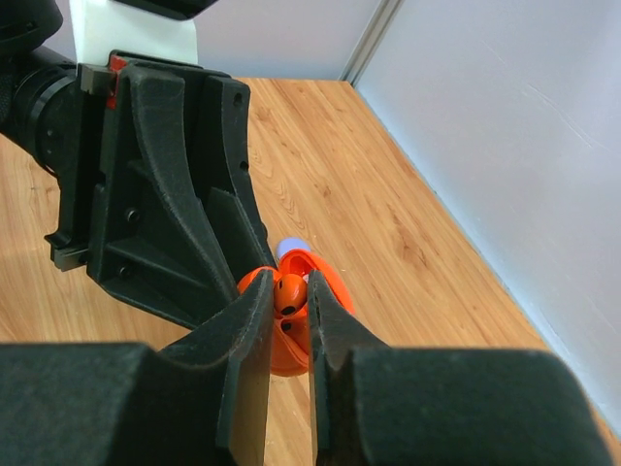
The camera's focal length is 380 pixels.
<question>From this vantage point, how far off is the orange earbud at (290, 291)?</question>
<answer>It's roughly 14.0 centimeters from the lens.</answer>
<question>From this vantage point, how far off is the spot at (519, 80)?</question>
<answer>It's roughly 60.8 centimeters from the lens.</answer>
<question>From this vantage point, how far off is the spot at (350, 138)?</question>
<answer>It's roughly 74.2 centimeters from the lens.</answer>
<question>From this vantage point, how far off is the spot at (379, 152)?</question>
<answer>It's roughly 75.2 centimeters from the lens.</answer>
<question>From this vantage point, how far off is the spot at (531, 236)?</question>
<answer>It's roughly 64.1 centimeters from the lens.</answer>
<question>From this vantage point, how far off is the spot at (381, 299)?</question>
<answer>It's roughly 53.9 centimeters from the lens.</answer>
